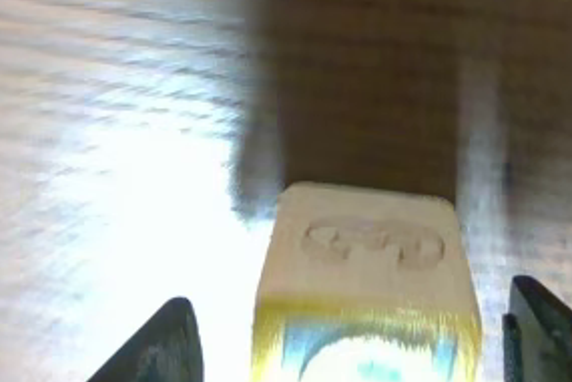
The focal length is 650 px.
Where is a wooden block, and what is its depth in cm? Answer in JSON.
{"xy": [366, 326], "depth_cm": 8.4}
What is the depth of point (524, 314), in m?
0.085
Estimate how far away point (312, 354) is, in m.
0.085
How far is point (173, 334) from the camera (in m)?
0.082
